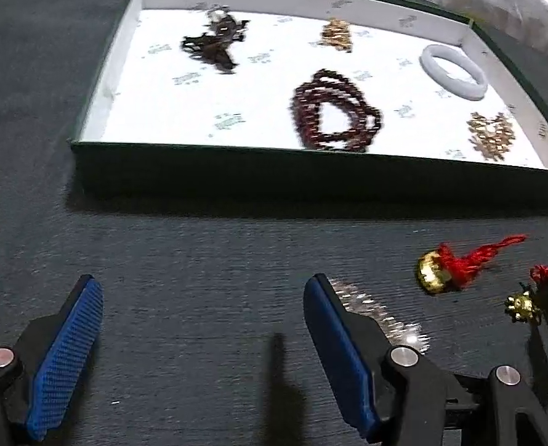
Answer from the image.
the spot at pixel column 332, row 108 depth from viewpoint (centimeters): 23
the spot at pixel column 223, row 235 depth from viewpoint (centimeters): 17
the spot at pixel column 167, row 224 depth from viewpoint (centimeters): 16
